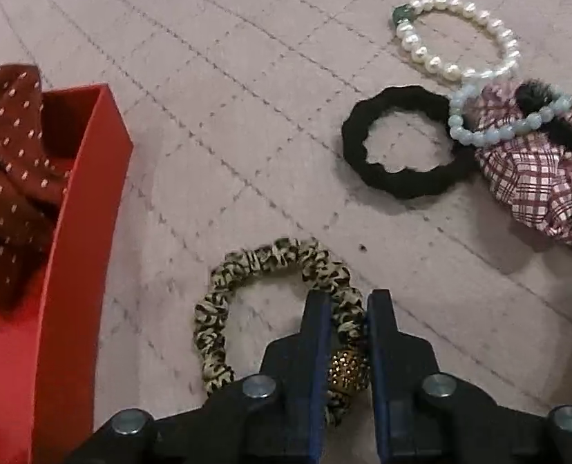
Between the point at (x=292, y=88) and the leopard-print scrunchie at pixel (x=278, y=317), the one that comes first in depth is the leopard-print scrunchie at pixel (x=278, y=317).
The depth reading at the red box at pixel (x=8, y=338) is 0.129 metres.
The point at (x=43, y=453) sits 0.085 metres from the camera.
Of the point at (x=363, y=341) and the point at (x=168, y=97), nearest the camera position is the point at (x=363, y=341).
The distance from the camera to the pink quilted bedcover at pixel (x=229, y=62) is 0.188 metres.
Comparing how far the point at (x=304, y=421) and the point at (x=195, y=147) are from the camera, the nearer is the point at (x=304, y=421).
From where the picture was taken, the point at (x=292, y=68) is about 0.184 metres away.
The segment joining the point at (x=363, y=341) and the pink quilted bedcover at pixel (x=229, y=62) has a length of 0.140 metres.
